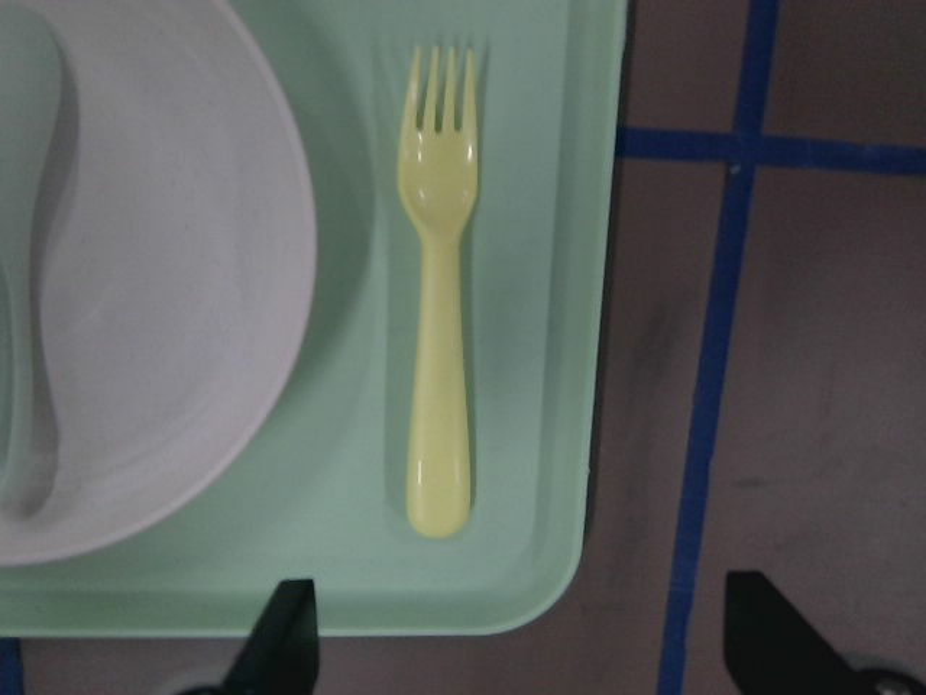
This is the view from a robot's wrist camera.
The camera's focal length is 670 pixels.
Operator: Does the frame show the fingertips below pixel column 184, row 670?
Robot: no
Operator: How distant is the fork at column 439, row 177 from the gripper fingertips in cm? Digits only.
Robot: 12.4
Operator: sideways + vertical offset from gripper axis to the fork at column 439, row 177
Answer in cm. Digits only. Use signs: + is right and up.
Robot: [-2.1, 10.6]
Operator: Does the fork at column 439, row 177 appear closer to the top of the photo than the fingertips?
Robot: yes
